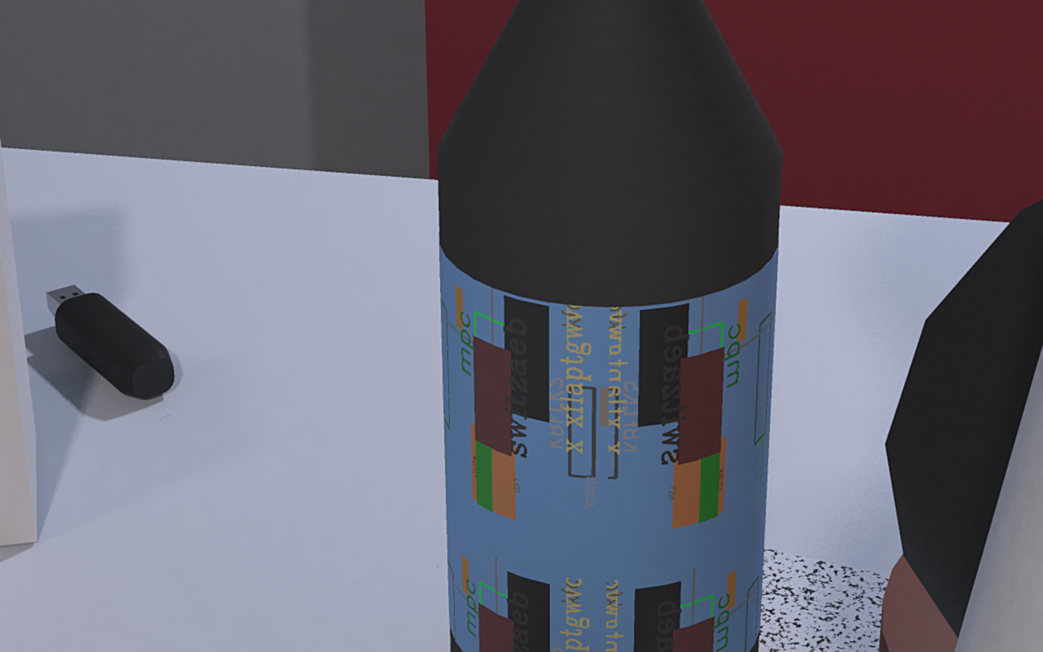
i need the depth for the plug @ [111, 342]
Tell me briefly. Estimated at 539 mm.
will need to grip the plug @ [111, 342], how wide is it
Answer in a sentence. I'd say 15 mm.
